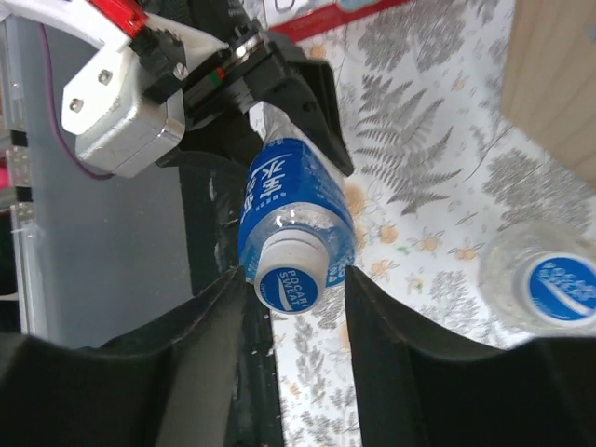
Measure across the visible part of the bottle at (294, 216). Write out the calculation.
Real span ≈ 5.5 cm
Opposite edges: (241, 213), (352, 221)
Span in pixels = sqrt((352 - 241)^2 + (221 - 213)^2) = 111 px
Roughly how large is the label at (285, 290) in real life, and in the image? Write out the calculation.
Real span ≈ 2.4 cm
Opposite edges: (259, 290), (318, 290)
Span in pixels = 318 - 259 = 59 px
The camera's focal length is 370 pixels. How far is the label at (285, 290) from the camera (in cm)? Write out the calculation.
Depth = focal length * real span / span in pixels = 370 * 2.4 / 59 = 15.1 cm
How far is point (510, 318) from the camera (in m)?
0.196
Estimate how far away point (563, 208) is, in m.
0.315
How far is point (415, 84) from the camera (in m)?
0.369
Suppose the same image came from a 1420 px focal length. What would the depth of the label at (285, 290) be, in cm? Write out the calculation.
Depth = focal length * real span / span in pixels = 1420 * 2.4 / 59 = 57.8 cm
